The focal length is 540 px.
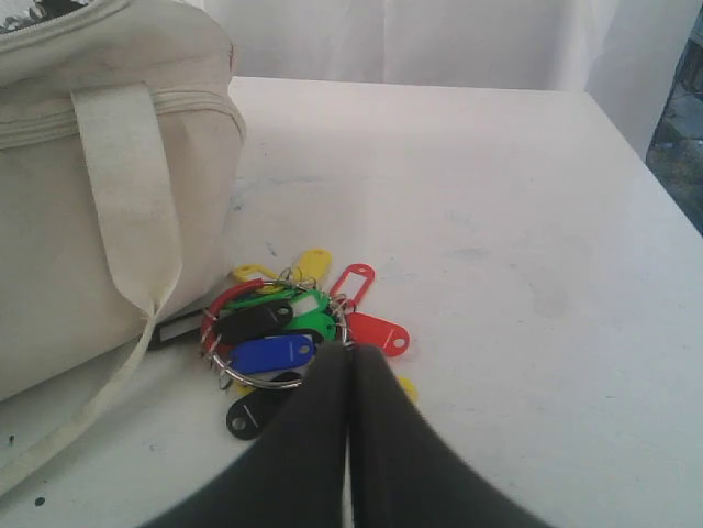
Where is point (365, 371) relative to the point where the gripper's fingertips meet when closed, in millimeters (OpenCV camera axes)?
(3, -7, -18)

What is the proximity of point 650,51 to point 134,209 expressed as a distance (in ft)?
2.310

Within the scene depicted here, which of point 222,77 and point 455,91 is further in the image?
point 455,91

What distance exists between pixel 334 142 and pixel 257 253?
207mm

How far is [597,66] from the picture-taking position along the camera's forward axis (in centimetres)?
74.1

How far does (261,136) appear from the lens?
596 millimetres

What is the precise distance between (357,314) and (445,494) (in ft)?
0.969

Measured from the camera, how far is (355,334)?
34.7 cm

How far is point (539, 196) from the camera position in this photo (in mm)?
510

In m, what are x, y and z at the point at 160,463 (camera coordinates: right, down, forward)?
(-0.098, 0.115, 0.283)

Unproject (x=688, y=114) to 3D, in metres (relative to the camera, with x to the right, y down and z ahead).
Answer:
(1.563, -0.581, 2.529)

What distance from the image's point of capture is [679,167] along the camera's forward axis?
216.9 centimetres

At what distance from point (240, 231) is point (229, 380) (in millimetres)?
160

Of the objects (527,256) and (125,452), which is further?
(527,256)

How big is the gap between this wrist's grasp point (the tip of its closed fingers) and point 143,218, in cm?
22.1

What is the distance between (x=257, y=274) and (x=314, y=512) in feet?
1.116

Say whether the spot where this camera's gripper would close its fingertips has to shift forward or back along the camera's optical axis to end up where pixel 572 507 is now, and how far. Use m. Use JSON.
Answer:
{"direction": "forward", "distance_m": 0.149}

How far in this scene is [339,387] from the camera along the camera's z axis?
9.5cm

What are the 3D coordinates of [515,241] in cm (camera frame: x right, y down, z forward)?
(13.7, 0.1, 45.0)

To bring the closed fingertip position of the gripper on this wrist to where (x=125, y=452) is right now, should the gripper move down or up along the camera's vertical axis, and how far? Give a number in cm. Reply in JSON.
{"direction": "down", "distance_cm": 8.0}

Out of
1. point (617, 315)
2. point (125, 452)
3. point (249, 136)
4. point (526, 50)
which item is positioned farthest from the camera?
point (526, 50)

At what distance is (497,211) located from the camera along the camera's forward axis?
1.597 feet

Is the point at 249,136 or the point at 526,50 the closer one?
the point at 249,136

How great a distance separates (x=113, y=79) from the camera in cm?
31.1

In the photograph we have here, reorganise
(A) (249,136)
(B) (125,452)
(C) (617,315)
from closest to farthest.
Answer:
(B) (125,452) → (C) (617,315) → (A) (249,136)

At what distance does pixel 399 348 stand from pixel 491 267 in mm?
123

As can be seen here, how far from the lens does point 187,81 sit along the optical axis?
0.330 m
